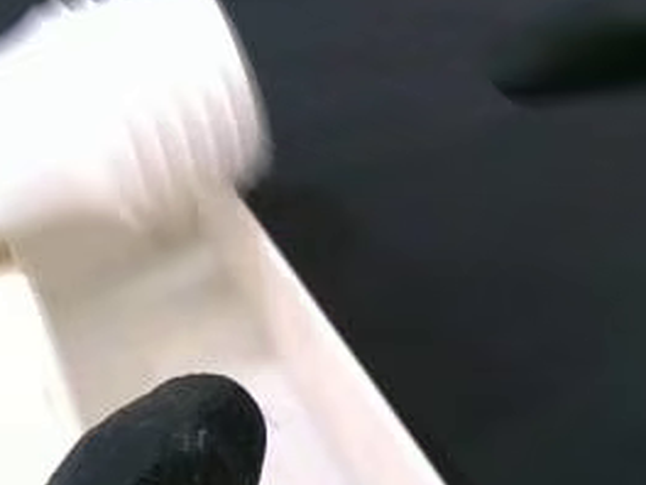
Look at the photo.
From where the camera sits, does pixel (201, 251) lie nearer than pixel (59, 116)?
no
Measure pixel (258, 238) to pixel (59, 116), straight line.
5.9 cm
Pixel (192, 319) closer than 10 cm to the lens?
no
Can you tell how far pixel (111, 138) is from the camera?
26.7 cm
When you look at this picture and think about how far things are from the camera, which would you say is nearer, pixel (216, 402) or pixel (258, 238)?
pixel (216, 402)
